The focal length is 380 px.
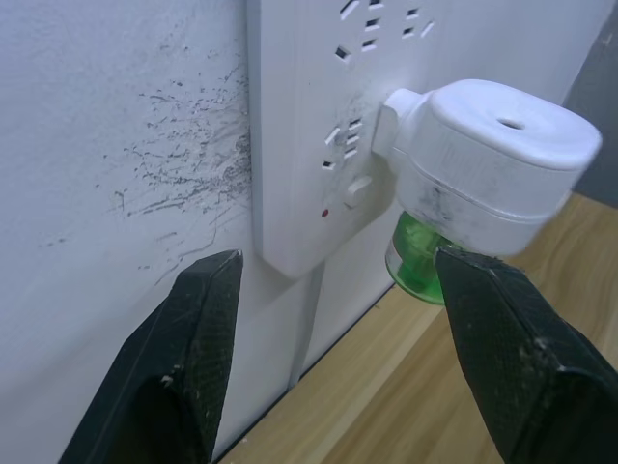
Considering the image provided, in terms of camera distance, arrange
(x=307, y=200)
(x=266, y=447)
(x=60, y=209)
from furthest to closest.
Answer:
(x=266, y=447) → (x=307, y=200) → (x=60, y=209)

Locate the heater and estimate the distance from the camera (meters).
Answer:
(491, 154), 0.102 meters

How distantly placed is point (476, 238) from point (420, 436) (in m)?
0.27

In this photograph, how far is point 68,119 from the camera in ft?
0.31

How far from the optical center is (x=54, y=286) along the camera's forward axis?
4.57 inches

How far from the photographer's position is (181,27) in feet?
0.34

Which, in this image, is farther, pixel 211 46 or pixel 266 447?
pixel 266 447

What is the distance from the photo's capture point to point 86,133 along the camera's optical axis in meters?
0.10

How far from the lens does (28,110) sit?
0.286 feet

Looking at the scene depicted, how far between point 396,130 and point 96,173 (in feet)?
0.34

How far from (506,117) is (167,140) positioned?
103 mm

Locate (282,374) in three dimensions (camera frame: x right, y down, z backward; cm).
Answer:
(-2.3, 12.2, -32.2)

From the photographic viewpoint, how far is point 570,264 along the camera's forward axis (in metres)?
0.47

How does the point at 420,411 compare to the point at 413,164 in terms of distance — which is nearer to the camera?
the point at 413,164

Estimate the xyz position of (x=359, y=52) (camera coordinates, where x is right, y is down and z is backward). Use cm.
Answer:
(1.7, -5.9, -12.5)

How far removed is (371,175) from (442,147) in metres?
0.06

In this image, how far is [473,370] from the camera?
78 millimetres

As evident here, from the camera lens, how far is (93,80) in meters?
0.09
